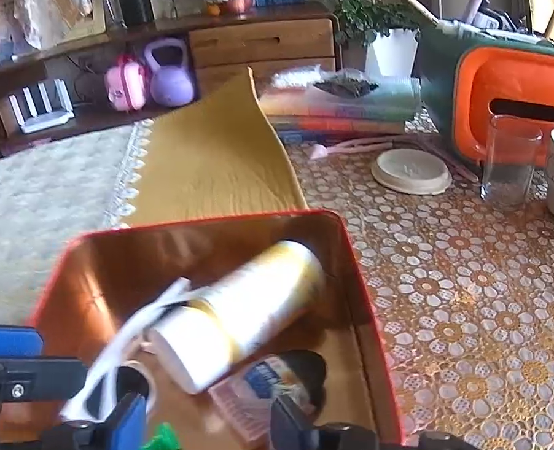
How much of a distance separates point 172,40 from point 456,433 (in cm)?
164.3

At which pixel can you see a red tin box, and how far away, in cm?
(360, 272), 24.1 cm

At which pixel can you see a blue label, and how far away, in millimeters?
(255, 389), 222 millimeters

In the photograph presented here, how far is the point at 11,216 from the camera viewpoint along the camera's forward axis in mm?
461

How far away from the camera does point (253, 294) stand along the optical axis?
0.250 m

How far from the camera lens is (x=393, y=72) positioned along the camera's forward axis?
161.2 cm

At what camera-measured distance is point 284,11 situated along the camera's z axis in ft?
5.187

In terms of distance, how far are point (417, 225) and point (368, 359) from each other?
0.185m

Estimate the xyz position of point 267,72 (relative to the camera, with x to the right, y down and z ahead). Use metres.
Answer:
(-0.022, -0.554, 1.594)

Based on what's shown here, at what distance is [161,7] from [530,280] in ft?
6.150

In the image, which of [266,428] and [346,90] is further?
[346,90]

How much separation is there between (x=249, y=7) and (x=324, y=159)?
138.3 centimetres

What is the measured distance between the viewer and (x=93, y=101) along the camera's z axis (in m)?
1.872

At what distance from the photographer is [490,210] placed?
40.6 cm

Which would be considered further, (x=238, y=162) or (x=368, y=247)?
(x=238, y=162)

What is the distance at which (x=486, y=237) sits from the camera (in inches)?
14.63

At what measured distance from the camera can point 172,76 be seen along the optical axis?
1614 millimetres

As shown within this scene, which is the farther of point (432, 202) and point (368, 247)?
point (432, 202)

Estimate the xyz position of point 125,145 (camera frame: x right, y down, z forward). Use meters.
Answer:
(-0.198, -0.111, 0.584)
